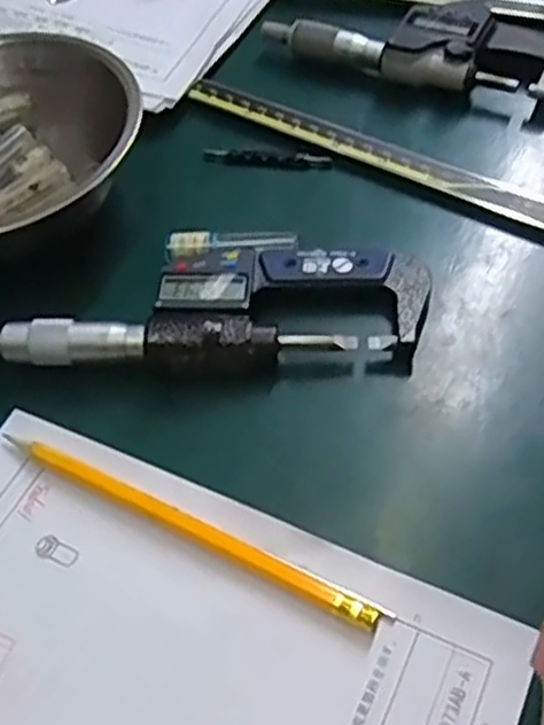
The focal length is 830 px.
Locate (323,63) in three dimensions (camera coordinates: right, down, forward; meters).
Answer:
(0.026, -0.155, 0.425)

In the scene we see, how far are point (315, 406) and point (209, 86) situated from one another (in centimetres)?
19.0

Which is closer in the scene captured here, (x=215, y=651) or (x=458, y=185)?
(x=215, y=651)

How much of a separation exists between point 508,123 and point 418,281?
0.415ft

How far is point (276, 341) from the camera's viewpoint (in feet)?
1.051

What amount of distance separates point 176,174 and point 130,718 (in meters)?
0.245

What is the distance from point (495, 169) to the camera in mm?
384

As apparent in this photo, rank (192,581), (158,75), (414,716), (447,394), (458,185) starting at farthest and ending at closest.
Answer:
(158,75)
(458,185)
(447,394)
(192,581)
(414,716)

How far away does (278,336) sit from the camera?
0.321 meters

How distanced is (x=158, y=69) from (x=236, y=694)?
305 mm

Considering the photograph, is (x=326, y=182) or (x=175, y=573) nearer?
(x=175, y=573)

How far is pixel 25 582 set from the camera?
288 mm

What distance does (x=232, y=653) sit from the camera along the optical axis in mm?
267

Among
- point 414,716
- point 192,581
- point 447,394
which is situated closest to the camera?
point 414,716

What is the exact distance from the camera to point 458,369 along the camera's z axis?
322 millimetres

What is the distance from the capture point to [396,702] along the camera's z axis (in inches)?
10.09

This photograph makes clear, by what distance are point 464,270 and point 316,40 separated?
15.8cm

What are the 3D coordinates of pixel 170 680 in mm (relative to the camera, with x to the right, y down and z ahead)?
(-32, 100, 265)

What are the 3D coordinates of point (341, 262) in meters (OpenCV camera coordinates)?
(0.029, -0.041, 0.340)

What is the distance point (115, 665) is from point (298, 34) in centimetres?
31.6

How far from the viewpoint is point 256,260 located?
1.125ft

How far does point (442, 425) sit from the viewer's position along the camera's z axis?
315 mm

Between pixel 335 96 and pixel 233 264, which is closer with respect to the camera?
pixel 233 264
